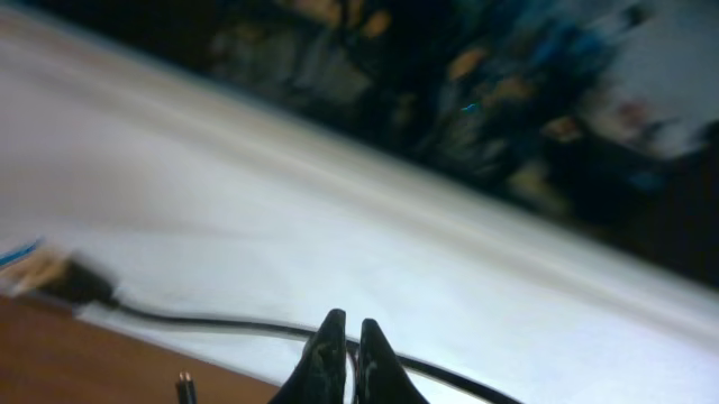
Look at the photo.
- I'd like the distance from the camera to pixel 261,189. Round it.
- 34 cm.
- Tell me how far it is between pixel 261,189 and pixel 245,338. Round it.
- 25 cm.
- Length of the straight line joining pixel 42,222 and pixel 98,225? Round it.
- 7 cm.
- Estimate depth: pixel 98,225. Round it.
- 40 cm.
